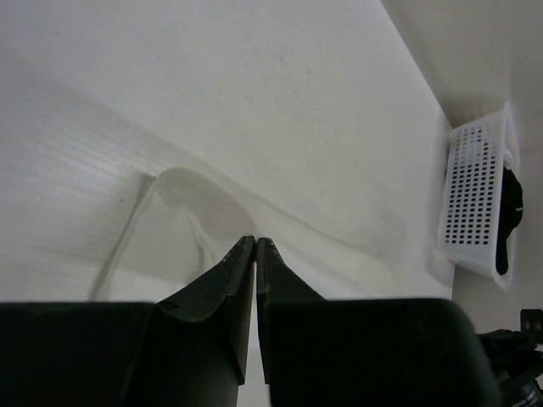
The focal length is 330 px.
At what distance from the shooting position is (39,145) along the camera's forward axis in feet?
0.597

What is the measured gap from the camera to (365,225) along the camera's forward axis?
448 mm

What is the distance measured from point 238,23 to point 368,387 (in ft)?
1.019

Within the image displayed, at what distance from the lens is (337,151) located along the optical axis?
395mm

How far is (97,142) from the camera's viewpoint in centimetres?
20.4

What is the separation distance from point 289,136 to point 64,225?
21.7 centimetres

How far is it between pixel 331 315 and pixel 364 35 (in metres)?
0.490

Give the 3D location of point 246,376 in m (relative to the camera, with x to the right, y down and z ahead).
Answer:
(-0.017, 0.152, 0.297)

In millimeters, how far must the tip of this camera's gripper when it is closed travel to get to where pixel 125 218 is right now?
111

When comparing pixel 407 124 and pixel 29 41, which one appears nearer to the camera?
pixel 29 41

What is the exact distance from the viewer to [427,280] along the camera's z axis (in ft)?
2.060

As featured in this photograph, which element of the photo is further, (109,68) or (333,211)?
(333,211)

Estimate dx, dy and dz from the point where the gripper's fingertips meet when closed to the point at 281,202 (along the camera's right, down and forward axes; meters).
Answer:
(0.020, -0.023, 0.176)

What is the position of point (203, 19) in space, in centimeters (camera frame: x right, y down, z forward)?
(-4.9, -14.8, 25.7)

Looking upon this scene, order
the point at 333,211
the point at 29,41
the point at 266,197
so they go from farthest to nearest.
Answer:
the point at 333,211
the point at 266,197
the point at 29,41

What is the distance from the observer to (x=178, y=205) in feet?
0.804

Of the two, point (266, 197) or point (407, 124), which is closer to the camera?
point (266, 197)

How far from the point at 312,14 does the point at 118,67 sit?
239mm

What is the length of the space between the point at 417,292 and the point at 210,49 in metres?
0.535

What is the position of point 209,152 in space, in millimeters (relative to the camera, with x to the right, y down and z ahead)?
(-45, -45, 264)

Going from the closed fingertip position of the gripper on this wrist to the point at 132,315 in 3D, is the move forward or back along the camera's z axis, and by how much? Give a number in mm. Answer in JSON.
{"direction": "back", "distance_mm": 117}

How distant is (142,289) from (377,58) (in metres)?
0.435

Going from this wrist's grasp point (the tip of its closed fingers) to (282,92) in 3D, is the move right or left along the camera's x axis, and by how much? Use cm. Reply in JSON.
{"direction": "right", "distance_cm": 2.2}

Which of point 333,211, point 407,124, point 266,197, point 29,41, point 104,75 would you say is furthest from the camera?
point 407,124

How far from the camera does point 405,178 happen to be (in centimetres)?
54.4

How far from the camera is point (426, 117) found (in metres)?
0.608

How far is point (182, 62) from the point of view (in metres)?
0.245
